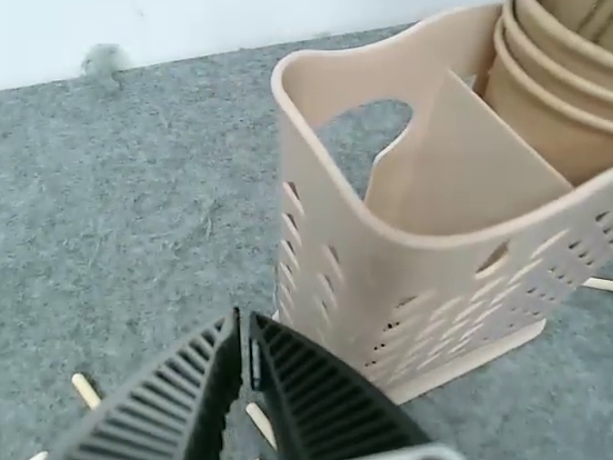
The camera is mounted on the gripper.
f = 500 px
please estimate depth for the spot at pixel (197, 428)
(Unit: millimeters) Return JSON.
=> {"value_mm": 85}
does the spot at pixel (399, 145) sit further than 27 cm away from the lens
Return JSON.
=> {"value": false}
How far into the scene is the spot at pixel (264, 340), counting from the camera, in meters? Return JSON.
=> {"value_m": 0.113}
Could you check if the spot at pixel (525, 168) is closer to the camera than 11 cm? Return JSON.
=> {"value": false}
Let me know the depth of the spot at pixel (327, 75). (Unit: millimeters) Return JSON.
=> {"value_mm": 151}
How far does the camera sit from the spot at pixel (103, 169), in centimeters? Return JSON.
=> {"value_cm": 31.7}
